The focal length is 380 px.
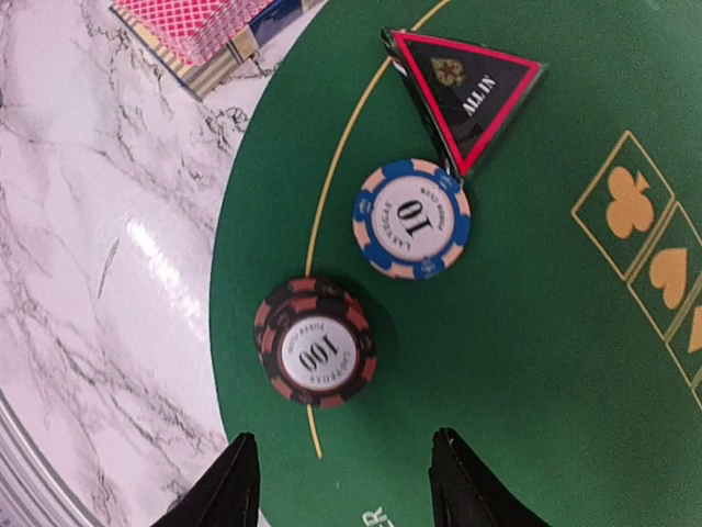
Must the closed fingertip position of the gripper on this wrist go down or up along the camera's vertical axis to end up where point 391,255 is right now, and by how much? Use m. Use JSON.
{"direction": "up", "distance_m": 0.053}

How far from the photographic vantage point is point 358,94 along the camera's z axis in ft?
0.445

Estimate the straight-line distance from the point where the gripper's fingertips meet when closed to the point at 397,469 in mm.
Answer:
65

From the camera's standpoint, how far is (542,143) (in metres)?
0.135

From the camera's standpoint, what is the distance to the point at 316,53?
135mm

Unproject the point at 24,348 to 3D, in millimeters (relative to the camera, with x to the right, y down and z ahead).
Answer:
(-167, 46, 147)

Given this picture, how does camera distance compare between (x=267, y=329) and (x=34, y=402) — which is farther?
(x=34, y=402)

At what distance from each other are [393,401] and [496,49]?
0.144 metres

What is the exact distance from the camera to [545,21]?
131 millimetres

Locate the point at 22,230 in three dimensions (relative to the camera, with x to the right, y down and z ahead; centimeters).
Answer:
(-16.2, -1.5, 14.3)

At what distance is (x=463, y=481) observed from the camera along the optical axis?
69 millimetres

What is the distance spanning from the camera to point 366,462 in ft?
0.469

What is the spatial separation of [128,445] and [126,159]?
13.3 centimetres

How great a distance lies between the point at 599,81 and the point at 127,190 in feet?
0.707

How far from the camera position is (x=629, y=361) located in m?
0.139

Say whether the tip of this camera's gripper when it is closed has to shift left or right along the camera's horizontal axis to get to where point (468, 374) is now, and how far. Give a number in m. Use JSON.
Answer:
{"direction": "right", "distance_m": 0.049}

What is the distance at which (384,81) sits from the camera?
5.31 inches

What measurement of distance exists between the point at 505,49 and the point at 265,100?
10.2cm

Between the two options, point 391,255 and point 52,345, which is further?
point 52,345

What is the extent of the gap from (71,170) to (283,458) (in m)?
0.160

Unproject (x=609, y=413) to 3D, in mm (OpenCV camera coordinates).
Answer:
(129, 73, 140)

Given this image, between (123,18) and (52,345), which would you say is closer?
(123,18)

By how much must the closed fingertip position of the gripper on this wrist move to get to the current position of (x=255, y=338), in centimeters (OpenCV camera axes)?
(-3.2, -2.4, 3.6)

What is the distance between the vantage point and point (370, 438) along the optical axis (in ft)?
0.467

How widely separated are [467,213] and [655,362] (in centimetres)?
13.2
